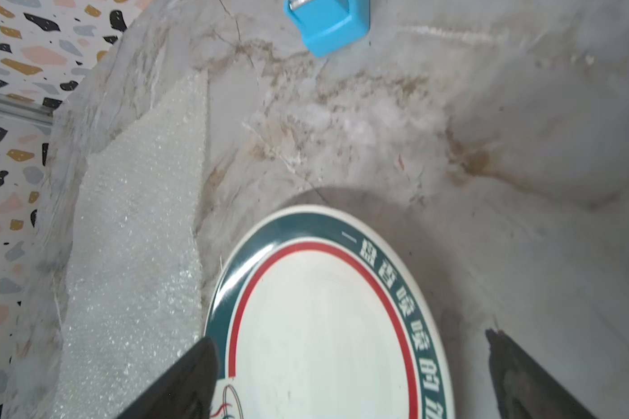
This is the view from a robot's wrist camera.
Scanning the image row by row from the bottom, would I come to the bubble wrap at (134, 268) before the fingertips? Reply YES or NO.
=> NO.
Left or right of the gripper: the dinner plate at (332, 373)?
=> left
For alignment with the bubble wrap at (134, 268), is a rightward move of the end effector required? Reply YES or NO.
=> NO
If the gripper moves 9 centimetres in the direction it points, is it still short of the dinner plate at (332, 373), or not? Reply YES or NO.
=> NO
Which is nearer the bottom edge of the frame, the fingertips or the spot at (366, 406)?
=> The spot at (366, 406).
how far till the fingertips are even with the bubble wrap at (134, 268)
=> About 19 centimetres.
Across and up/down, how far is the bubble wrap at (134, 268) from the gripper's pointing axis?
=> Left 25 centimetres, then down 14 centimetres.
